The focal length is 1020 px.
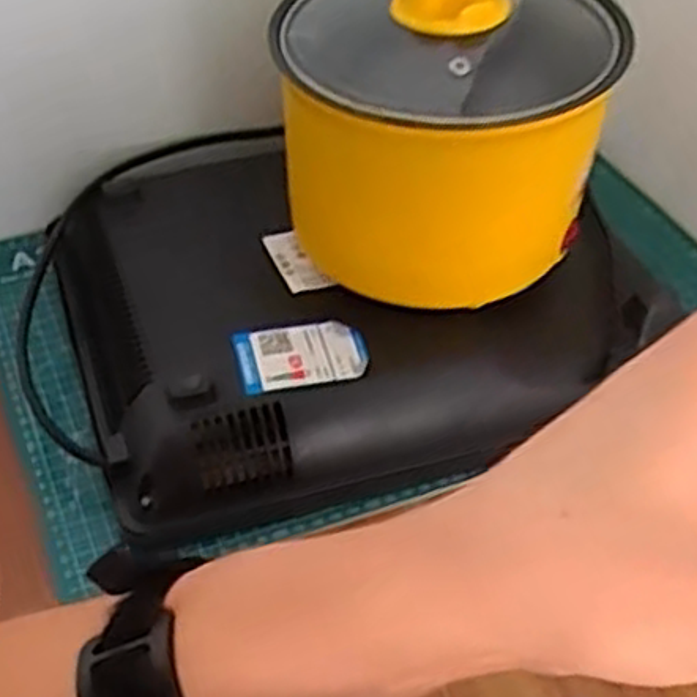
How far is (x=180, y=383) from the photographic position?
0.50 m

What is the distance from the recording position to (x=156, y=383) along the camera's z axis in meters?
0.52

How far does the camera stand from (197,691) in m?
0.28

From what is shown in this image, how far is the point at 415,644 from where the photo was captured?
0.811 feet

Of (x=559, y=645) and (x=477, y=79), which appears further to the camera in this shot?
(x=477, y=79)

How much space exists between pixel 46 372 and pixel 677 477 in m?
0.47

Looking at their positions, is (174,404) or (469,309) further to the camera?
(469,309)

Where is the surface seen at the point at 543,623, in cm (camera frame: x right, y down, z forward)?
(4.1, 5.9, 21.9)

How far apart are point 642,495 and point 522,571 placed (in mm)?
29

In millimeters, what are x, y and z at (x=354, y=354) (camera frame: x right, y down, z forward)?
(2, 3, 539)

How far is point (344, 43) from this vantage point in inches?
23.30

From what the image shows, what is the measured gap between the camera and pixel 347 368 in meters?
0.53

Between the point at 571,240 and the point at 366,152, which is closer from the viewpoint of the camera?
the point at 366,152

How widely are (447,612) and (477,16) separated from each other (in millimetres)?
344

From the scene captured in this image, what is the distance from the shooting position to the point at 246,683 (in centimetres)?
27.4

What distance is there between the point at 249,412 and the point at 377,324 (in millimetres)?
98

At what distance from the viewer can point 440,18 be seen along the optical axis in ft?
1.67

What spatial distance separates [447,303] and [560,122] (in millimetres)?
117

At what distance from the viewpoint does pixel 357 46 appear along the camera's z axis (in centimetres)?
59.6

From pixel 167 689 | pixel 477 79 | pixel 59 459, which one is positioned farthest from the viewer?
pixel 477 79

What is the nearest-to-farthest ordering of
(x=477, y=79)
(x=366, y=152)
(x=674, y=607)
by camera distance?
1. (x=674, y=607)
2. (x=366, y=152)
3. (x=477, y=79)

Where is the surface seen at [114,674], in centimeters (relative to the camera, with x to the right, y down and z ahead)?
(-6.8, 9.6, 28.9)

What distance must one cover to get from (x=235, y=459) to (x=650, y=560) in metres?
0.32
